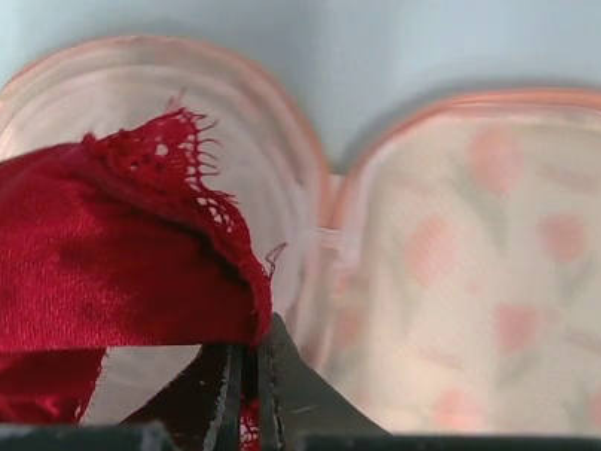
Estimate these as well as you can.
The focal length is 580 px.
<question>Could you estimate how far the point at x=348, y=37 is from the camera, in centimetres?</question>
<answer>I'd say 26.8 cm.</answer>
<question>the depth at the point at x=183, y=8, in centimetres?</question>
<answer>I'd estimate 26.9 cm.</answer>
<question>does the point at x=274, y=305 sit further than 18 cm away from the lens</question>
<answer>Yes</answer>
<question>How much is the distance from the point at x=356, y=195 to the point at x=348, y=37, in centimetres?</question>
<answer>~7.1 cm</answer>
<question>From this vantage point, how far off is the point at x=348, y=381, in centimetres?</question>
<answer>The point at x=348, y=381 sits about 29.1 cm away.</answer>
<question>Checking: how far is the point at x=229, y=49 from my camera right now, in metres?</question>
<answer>0.270 m, roughly.</answer>
